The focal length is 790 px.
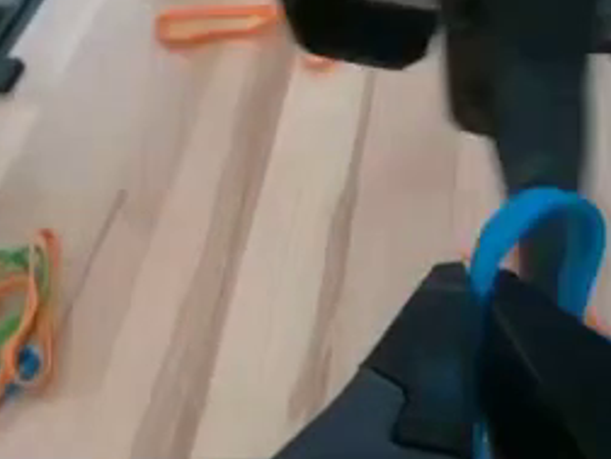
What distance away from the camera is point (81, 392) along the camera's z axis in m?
0.334

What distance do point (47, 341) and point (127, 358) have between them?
37 mm

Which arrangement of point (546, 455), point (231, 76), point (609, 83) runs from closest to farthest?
point (546, 455), point (609, 83), point (231, 76)

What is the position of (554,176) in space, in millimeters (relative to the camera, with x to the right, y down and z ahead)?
(44, -9, 135)

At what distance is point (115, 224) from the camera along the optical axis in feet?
1.272

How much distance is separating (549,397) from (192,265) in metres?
0.302

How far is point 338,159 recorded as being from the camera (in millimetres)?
387

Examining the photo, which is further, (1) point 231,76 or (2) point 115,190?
(1) point 231,76

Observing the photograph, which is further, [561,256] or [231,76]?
[231,76]

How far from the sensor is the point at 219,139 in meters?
0.412

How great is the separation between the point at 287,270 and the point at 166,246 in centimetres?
6.1

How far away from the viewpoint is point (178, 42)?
471 millimetres

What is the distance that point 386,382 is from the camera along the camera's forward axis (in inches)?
2.83

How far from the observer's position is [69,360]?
34.4 cm

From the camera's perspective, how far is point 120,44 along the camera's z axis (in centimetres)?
48.0

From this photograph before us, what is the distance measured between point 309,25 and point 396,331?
11.9 cm

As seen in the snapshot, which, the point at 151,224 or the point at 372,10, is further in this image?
the point at 151,224

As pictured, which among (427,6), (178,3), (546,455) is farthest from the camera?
(178,3)

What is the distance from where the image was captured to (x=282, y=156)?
395mm

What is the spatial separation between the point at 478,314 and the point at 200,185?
314 millimetres

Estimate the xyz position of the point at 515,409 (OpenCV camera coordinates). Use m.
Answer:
(0.022, 0.018, 0.080)

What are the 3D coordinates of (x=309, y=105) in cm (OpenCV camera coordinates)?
(0.3, -6.6, 41.5)

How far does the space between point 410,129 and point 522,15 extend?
0.255 m
